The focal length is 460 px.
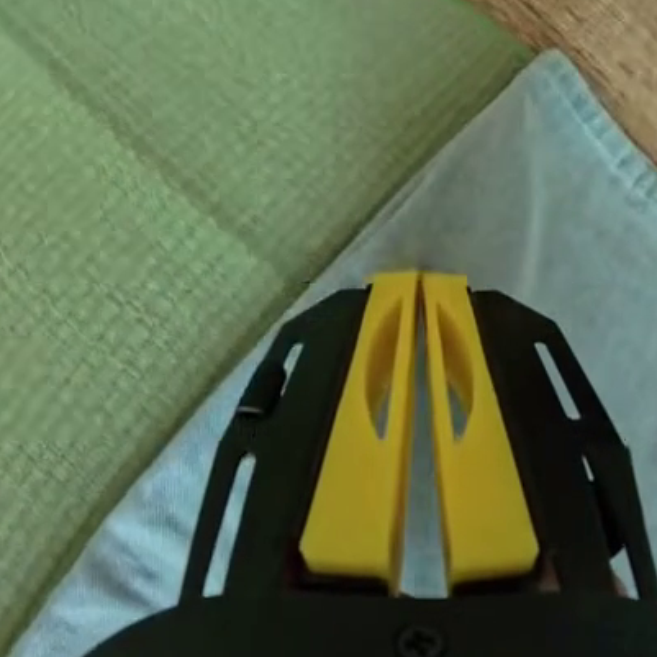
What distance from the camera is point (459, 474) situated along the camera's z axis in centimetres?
7.3

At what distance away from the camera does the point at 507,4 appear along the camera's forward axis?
18.8 centimetres

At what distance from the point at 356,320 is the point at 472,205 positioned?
0.079m

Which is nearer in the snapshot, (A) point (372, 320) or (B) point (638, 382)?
(A) point (372, 320)

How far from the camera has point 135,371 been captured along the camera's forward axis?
0.125 m

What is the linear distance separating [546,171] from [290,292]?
0.383 ft

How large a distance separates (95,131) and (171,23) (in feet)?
0.168

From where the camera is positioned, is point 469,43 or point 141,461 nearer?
point 141,461

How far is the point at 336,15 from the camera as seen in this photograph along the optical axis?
0.160 meters

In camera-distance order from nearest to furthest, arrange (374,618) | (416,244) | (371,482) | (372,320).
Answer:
(374,618), (371,482), (372,320), (416,244)

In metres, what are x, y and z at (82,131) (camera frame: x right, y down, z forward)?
(-0.081, -0.060, 0.132)

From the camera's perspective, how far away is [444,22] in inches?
6.84

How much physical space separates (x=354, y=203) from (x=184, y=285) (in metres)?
0.060

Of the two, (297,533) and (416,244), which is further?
(416,244)

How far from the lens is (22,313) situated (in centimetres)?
12.0

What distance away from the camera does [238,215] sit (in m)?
0.139

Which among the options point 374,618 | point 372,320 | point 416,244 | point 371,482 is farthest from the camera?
point 416,244

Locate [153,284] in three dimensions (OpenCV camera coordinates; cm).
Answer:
(-5.1, -1.2, 13.0)

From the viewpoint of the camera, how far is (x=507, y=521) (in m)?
0.064

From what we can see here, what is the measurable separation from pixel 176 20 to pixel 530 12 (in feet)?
0.579

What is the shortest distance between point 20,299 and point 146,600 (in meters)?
0.089

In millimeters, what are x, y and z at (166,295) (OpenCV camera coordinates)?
(-47, -9, 131)

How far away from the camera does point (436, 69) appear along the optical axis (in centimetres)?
16.7
